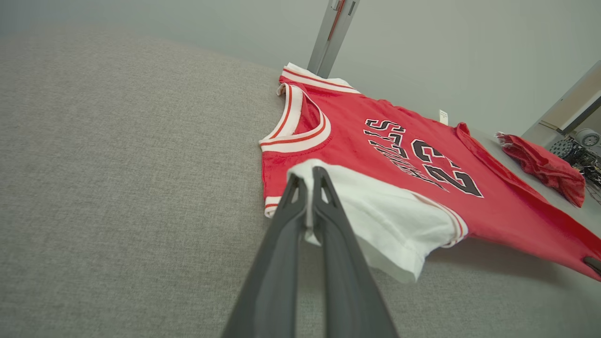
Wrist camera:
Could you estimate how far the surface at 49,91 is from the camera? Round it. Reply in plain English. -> 8 inches, roughly.
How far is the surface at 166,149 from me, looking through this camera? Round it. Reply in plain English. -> Approximately 8 inches.
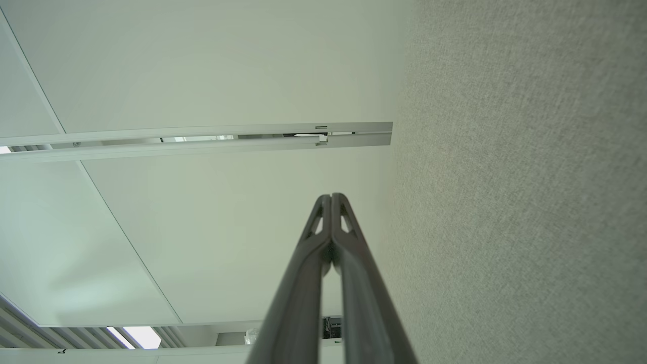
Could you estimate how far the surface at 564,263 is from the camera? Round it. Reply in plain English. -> 5 inches, roughly.
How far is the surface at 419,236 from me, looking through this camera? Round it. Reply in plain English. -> Approximately 12 inches.
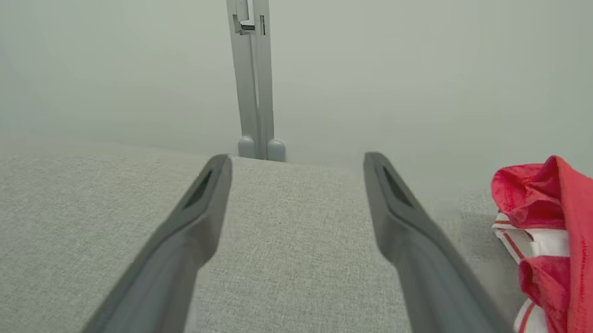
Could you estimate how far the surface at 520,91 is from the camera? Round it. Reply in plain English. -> 23 inches, roughly.
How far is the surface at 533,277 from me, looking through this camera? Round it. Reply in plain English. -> Approximately 9 inches.
